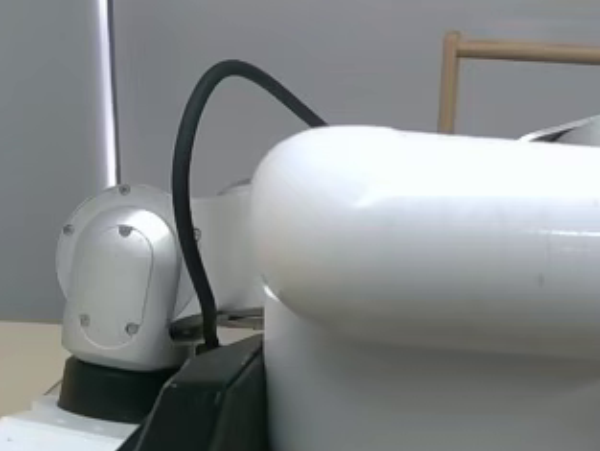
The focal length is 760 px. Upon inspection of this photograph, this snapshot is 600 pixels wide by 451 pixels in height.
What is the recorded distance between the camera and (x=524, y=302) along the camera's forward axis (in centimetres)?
7.1

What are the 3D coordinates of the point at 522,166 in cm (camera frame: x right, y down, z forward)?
(2.2, -0.6, 7.5)

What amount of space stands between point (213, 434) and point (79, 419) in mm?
227

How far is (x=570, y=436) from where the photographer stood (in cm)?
8.4

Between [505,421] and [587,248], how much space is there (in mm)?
26

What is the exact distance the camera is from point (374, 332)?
0.077 metres

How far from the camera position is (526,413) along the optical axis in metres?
0.084

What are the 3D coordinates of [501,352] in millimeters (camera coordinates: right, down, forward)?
(21, 13, 78)

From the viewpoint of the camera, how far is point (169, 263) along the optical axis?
11.23 inches

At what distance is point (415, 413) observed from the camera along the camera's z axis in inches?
3.41

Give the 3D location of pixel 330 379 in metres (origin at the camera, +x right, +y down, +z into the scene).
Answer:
(0.004, 0.018, 0.087)

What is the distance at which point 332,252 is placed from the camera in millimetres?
73

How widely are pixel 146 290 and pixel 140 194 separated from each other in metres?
0.038

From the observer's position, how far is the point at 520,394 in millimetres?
84

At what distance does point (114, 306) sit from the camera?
28.2cm

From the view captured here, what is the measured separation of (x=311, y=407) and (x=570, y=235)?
0.122 ft

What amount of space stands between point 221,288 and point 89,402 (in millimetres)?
64

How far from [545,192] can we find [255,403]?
0.135ft
